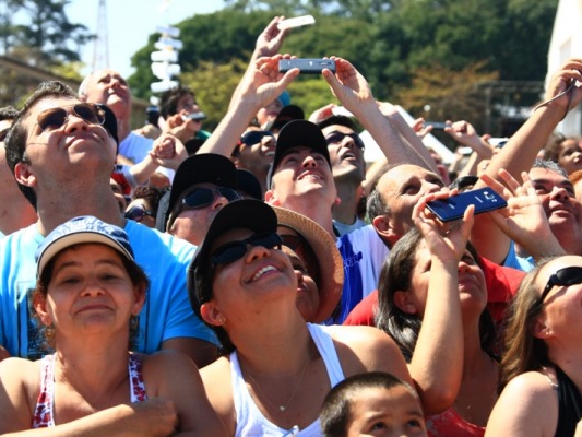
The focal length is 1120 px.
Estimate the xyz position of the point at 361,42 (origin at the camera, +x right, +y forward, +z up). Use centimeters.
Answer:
(439, 6962, 1091)

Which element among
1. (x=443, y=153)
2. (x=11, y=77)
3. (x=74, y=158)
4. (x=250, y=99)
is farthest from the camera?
(x=11, y=77)

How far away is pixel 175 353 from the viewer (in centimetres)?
364

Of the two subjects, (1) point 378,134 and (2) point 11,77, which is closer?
(1) point 378,134

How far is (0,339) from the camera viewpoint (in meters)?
3.95

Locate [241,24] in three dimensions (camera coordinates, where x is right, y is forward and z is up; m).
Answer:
(-3.35, 76.65, 13.22)

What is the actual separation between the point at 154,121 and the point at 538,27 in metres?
64.9

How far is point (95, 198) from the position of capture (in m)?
4.24

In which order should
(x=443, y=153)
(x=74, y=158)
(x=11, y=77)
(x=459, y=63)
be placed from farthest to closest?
(x=459, y=63), (x=11, y=77), (x=443, y=153), (x=74, y=158)

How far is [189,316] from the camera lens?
13.1 feet

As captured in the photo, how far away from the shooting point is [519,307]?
396 cm

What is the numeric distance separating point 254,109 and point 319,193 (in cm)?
58

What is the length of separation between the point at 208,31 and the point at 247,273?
7388 cm

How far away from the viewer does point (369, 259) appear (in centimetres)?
513

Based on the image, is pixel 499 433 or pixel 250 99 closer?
pixel 499 433

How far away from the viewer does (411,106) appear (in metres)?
56.1

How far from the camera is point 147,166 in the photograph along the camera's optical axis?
711cm

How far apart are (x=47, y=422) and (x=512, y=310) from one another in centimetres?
167

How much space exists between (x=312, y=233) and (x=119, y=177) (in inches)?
106

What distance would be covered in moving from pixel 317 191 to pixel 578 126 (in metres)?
24.3

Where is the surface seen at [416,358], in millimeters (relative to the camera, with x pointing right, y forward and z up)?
(421, 3773, -470)

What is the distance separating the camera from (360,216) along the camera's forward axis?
6814 mm

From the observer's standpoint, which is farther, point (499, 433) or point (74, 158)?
point (74, 158)
